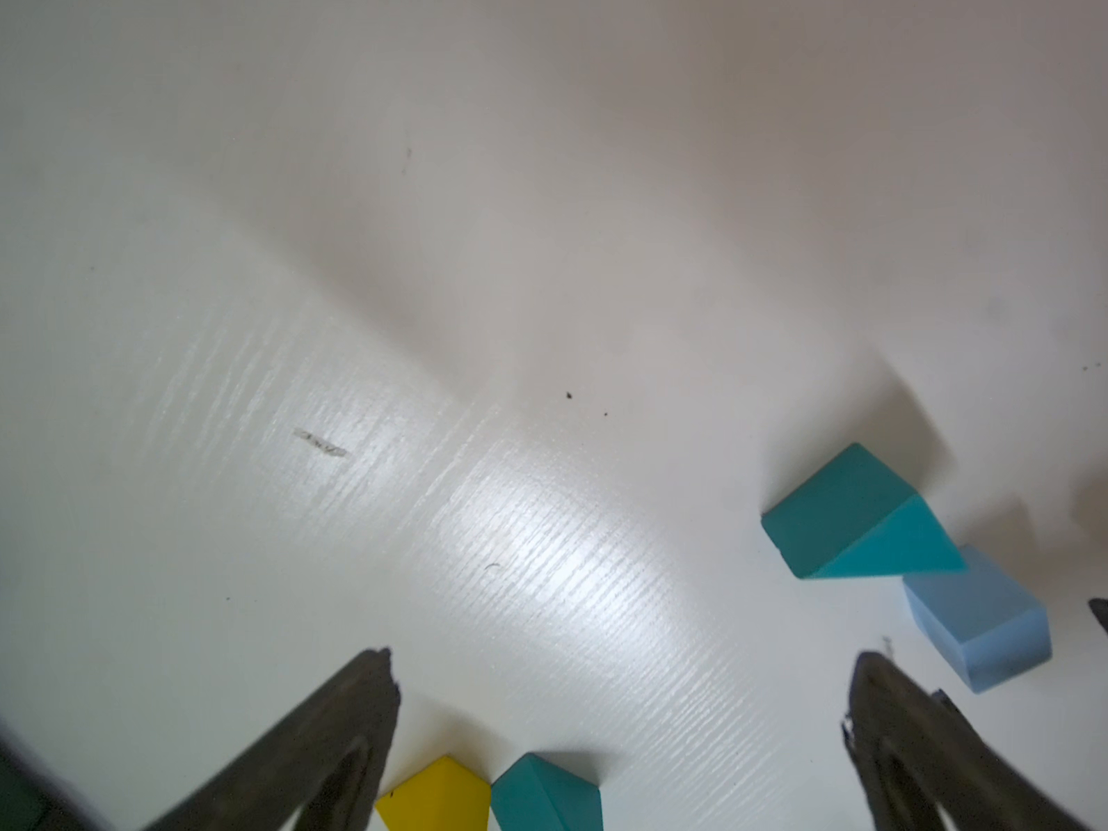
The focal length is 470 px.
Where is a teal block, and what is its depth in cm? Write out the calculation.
Position in the image: (853, 525)
Opposite edges: (816, 578), (920, 495)
Apparent size = √((920 − 816)² + (578 − 495)²) = 133 px
True size ≈ 3.6 cm
Distance from the camera = focal length × true size / apparent size = 470 × 3.6 / 133 = 12.7 cm
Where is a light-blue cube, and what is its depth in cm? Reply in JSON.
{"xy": [982, 620], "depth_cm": 14.8}
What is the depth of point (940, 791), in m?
0.068
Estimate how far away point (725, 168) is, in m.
0.118
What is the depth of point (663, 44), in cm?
10.7
